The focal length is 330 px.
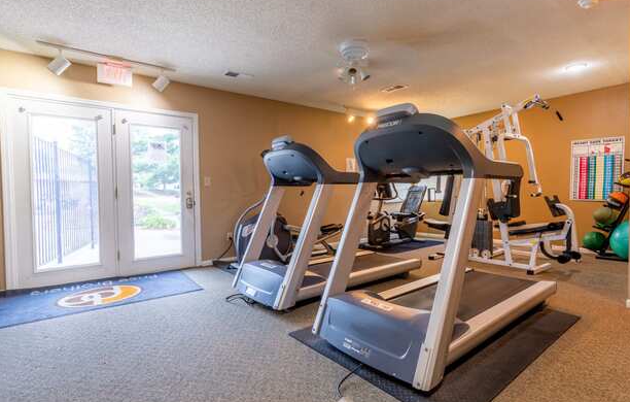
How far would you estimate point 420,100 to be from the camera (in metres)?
5.48

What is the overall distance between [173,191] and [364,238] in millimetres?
3646

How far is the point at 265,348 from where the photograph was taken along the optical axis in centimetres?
219

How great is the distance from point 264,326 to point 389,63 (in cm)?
316

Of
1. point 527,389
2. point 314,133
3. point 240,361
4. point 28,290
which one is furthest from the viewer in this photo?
point 314,133

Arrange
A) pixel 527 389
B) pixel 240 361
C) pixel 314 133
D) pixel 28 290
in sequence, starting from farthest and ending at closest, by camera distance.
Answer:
pixel 314 133 > pixel 28 290 > pixel 240 361 > pixel 527 389

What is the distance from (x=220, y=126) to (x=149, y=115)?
3.07 feet

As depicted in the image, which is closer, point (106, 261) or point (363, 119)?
point (106, 261)

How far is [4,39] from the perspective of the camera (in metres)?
3.11

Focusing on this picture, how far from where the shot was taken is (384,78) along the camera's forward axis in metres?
4.41

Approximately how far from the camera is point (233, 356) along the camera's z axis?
2.11m

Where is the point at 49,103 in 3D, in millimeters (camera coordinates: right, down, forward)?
(-2888, -1061, 3595)

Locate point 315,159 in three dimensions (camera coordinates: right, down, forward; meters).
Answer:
(0.00, -0.35, 2.75)

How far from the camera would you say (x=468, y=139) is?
68.2 inches

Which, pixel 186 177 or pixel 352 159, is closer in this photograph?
pixel 186 177

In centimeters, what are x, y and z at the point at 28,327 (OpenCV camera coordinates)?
(-225, 99, 261)

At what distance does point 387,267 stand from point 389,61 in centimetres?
236

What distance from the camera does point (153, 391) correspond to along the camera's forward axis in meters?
1.76

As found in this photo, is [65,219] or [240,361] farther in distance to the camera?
[65,219]

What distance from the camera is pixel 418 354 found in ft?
5.50

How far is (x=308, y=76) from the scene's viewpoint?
4.28 meters

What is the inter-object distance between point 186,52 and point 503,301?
3.74m

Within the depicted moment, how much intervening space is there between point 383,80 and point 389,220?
2.48m
